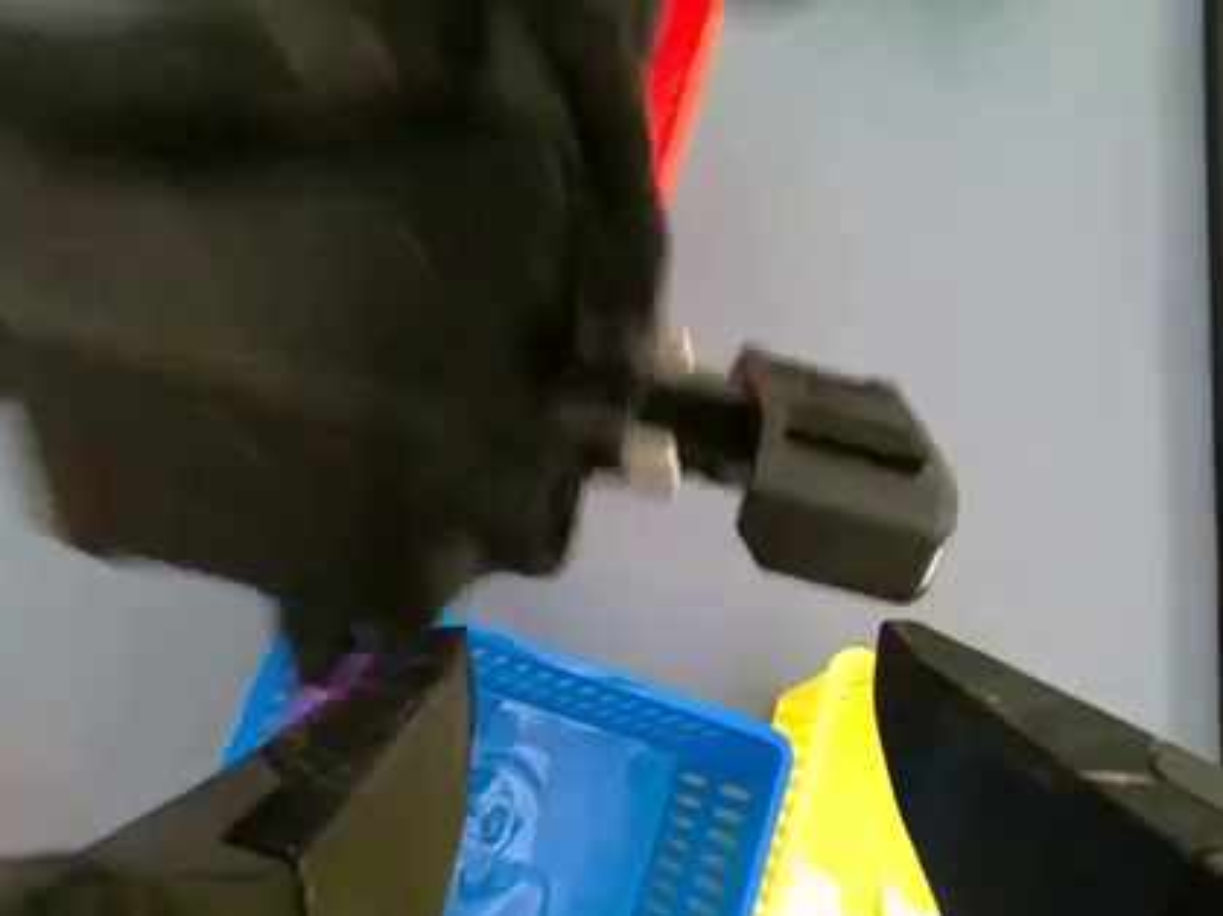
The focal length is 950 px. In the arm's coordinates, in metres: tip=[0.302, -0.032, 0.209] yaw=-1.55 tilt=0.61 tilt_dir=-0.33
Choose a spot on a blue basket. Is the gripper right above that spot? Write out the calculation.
Blue basket: pixel (626, 789)
Going straight down, the gripper lands at: (456, 707)
Offset right in the picture ≈ 0.058 m
Offset up in the picture ≈ -0.026 m
Picture right, in the arm's axes = (cos(yaw), sin(yaw)) = (cos(-1.55), sin(-1.55)) = (0.021, -1.000)
Picture up, in the arm's axes = (-sin(yaw), cos(yaw)) = (1.000, 0.021)
Move = offset right * picture right + offset up * picture up = 0.058 * (0.021, -1.000) + (-0.026) * (1.000, 0.021) = (-0.025, -0.059) m
Goal = tip + move = (0.302, -0.032) + (-0.025, -0.059) = (0.277, -0.091) m
Distance to move = sqrt((-0.025)^2 + (-0.059)^2) = 0.064 m
Lined up (within 0.02 m)? 0.064 >= 0.02, so no
